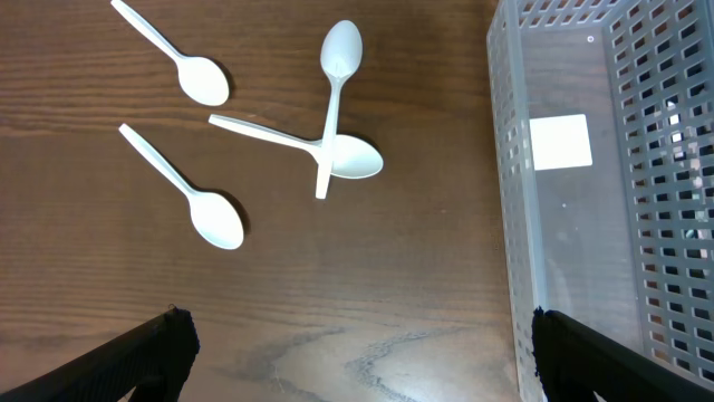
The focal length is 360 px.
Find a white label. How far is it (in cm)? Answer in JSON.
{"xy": [559, 133], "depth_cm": 31.3}
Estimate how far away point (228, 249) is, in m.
0.326
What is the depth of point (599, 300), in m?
0.301
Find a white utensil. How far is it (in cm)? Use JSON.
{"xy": [214, 216], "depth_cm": 31.9}
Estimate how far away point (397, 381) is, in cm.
30.7
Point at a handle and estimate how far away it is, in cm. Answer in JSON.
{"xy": [147, 151], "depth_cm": 33.6}
